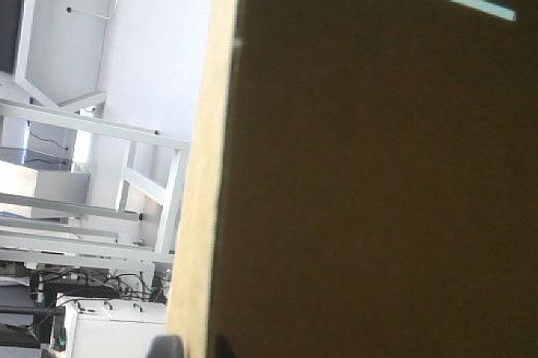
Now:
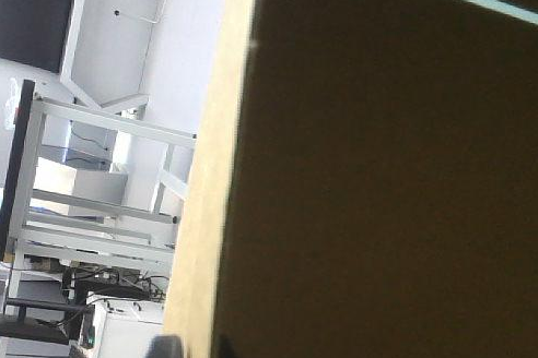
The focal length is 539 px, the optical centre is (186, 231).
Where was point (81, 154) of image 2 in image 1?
[40, 155]
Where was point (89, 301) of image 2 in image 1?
[59, 303]
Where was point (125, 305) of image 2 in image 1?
[95, 304]
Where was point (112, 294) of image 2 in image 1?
[82, 294]
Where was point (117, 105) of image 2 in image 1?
[75, 103]
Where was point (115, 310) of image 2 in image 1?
[86, 310]
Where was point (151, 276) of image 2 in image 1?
[120, 274]
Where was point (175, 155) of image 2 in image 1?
[138, 152]
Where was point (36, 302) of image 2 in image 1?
[4, 308]
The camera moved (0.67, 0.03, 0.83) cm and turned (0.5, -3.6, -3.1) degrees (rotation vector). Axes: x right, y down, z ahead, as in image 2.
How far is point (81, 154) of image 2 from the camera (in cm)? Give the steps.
In image 1: (40, 155)
Lens distortion: small
Without the rotation = (40, 155) rotated by (-0.5, 3.6, 3.1) degrees = (80, 154)
Shift in x = 80 − 81 = -1 px, too small to triangulate
Depth by eye ≈ 561.6 cm
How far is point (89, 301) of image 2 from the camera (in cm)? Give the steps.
In image 1: (59, 303)
Lens distortion: small
Without the rotation = (59, 303) rotated by (-0.5, 3.6, 3.1) degrees = (90, 301)
Shift in x = 90 − 89 = 1 px, too small to triangulate
Depth by eye ≈ 275.4 cm
